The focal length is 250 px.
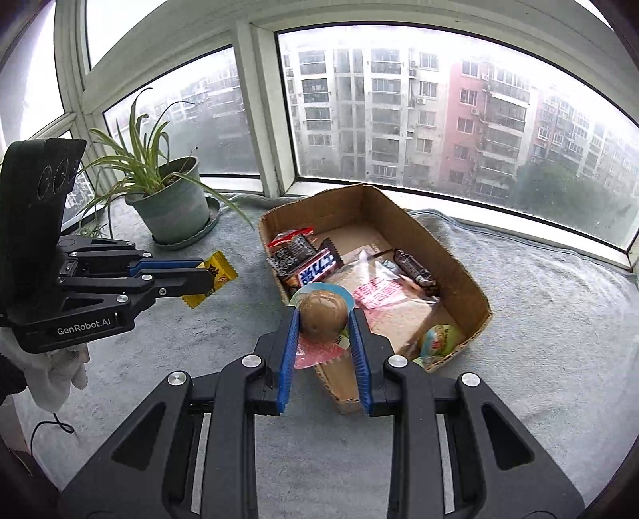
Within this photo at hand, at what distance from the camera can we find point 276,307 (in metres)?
0.285

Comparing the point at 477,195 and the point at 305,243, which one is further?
the point at 477,195

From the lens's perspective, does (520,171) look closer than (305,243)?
No

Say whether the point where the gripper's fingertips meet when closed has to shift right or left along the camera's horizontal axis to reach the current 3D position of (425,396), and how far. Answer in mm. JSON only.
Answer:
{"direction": "right", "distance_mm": 29}

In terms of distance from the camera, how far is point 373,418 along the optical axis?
0.186 metres

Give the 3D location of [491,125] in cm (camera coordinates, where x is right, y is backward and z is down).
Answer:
(25.4, -26.6, -19.1)

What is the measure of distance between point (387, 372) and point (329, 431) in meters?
0.163

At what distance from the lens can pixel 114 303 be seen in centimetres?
9.2

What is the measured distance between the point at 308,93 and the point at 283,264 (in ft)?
0.923

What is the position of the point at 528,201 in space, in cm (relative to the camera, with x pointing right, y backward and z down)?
(36.5, -31.2, -9.1)

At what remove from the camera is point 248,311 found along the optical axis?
0.283 m

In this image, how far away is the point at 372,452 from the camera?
6.33 inches

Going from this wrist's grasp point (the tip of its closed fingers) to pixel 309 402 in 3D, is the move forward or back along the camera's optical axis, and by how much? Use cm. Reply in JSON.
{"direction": "forward", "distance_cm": 7.4}

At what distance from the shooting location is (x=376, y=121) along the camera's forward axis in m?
0.337

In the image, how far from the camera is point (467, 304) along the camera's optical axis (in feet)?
0.719

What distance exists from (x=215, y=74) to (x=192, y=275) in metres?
0.413

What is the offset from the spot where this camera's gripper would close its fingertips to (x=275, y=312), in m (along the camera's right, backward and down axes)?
(-0.054, -0.150, 0.033)

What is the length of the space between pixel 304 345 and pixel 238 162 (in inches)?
18.29

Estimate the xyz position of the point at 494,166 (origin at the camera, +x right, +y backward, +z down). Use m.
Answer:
(0.279, -0.306, -0.140)

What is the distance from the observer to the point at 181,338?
0.849ft

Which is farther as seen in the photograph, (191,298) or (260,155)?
(260,155)

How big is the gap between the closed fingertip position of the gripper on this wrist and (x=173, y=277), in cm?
10.1

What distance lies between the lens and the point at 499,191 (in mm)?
329

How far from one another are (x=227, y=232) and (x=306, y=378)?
27.8 cm

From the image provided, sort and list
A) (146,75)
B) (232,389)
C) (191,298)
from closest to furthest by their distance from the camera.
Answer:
(232,389)
(191,298)
(146,75)

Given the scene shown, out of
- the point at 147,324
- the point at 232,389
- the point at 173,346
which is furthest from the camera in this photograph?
the point at 147,324

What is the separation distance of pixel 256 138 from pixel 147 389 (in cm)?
38.9
